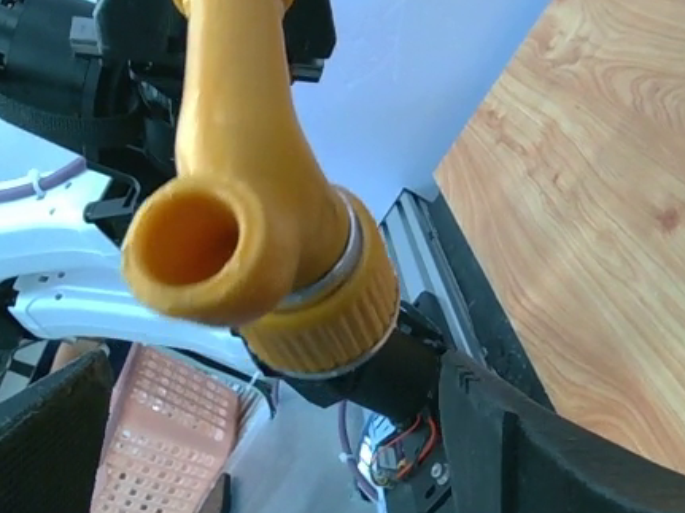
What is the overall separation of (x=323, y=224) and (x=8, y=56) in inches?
9.91

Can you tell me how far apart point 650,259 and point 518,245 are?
13.3 cm

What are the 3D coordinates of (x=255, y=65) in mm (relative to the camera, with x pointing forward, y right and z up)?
(113, -15, 31)

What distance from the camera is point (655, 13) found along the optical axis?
0.484m

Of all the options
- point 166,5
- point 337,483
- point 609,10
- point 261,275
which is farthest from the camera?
point 337,483

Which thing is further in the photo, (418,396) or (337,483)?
(337,483)

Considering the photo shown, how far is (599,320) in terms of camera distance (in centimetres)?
38.9

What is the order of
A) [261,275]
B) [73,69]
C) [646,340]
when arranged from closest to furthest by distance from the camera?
[261,275], [73,69], [646,340]

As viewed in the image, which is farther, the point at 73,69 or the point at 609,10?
the point at 609,10

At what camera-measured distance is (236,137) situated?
9.8cm

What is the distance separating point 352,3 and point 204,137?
2.006ft

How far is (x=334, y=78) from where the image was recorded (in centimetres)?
69.9

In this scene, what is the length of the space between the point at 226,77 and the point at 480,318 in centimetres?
44.1

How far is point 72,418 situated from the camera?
0.118 metres

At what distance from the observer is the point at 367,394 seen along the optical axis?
473 mm

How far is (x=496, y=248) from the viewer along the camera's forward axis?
53.0 centimetres

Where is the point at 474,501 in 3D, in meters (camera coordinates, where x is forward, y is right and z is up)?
(0.120, 0.023, -0.043)

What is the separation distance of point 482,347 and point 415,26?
0.340 metres

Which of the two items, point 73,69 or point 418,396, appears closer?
point 73,69

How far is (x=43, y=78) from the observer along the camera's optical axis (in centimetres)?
29.3

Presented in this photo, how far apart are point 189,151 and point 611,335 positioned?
327 mm

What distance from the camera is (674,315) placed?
0.343 metres

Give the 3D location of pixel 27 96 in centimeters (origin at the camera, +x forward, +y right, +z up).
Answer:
(29.8, -14.0, 7.1)
